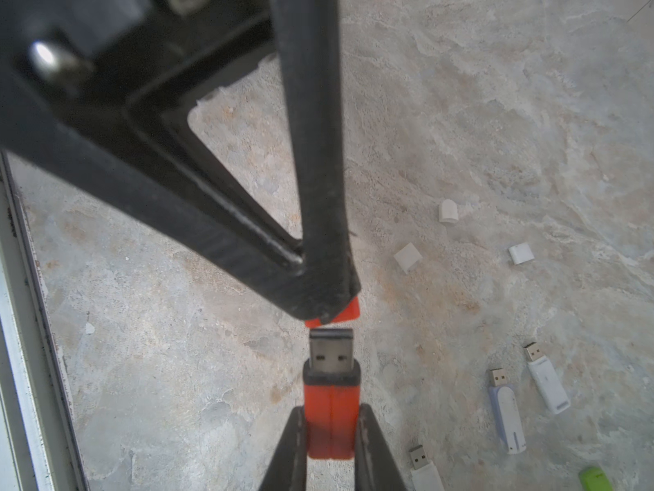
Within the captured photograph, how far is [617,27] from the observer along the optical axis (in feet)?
1.198

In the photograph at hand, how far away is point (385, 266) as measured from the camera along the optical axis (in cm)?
24.9

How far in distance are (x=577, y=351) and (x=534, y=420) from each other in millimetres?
75

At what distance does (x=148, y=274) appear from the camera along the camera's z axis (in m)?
0.224

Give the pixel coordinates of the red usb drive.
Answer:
(332, 408)

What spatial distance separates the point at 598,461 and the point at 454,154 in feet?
0.930

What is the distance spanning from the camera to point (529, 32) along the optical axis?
35.1cm

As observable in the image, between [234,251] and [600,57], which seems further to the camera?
[600,57]

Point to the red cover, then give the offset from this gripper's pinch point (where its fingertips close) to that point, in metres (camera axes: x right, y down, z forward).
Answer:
(351, 309), offset (0.005, -0.038, -0.016)

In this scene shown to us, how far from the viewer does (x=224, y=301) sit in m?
0.225

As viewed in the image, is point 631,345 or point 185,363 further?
point 631,345

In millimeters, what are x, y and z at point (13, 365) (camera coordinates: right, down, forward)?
(-226, 81, 195)

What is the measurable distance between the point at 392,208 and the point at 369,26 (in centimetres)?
21.0

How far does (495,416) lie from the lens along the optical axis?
22.1 cm

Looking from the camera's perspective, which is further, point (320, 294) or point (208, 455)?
point (208, 455)

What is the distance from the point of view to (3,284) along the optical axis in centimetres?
20.9

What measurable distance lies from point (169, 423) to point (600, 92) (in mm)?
550

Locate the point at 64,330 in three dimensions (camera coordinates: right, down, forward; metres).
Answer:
(-0.199, 0.060, 0.207)

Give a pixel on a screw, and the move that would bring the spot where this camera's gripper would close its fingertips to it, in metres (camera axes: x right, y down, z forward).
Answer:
(45, 57), offset (-0.045, -0.082, -0.049)

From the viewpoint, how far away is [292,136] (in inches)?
2.04
